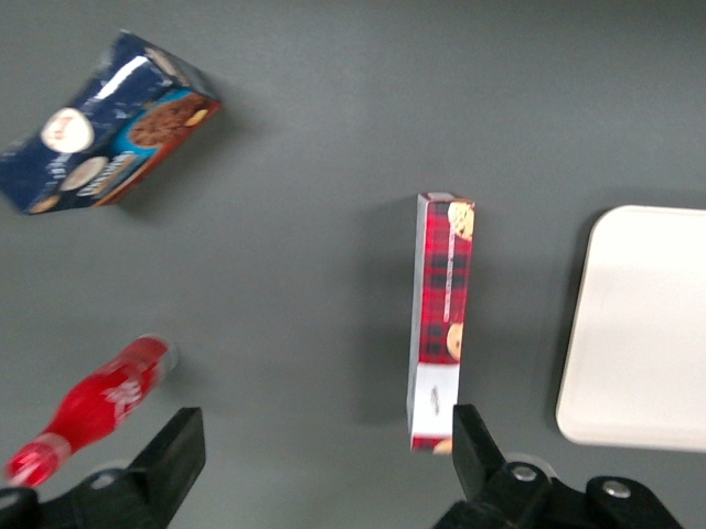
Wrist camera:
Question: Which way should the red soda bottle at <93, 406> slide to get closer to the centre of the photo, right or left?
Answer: right

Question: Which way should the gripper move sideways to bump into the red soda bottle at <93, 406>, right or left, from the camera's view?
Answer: left

